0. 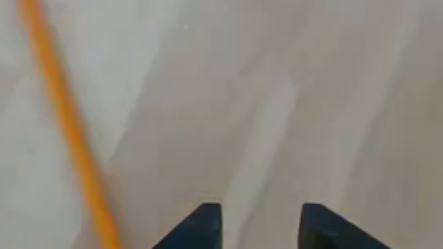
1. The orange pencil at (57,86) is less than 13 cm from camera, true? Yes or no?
no
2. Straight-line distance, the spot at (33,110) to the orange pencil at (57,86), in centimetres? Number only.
1.4
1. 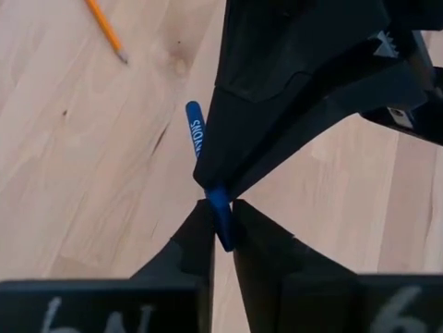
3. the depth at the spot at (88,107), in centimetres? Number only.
26.5
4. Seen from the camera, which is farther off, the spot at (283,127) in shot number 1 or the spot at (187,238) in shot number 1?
spot at (283,127) in shot number 1
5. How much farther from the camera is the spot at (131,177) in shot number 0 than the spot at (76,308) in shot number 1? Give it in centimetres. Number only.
17.7
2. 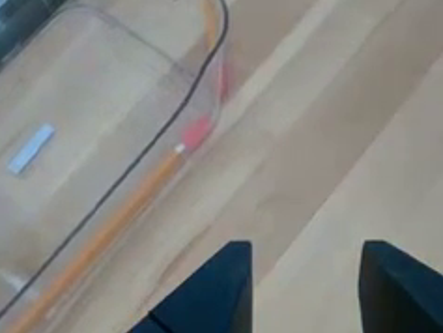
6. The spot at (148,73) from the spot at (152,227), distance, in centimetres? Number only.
11.1
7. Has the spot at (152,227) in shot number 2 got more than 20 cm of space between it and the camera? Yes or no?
yes
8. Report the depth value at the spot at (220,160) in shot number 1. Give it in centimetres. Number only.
10.6
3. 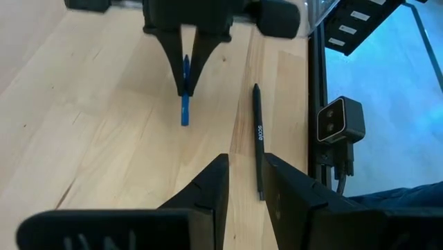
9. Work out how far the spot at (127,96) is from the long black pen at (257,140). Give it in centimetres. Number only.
15.5
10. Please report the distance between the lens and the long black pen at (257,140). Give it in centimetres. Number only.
26.0
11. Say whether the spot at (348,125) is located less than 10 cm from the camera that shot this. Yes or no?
no
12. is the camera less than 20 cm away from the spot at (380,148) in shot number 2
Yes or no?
no
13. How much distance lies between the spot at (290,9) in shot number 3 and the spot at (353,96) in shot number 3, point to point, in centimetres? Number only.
145.7
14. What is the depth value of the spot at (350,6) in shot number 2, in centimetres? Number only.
43.8
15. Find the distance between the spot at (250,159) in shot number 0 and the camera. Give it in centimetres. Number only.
21.4
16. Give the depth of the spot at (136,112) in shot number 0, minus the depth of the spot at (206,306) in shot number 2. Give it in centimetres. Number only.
13.2
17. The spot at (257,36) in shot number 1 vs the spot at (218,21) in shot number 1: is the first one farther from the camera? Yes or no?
no
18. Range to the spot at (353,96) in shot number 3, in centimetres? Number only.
141.6
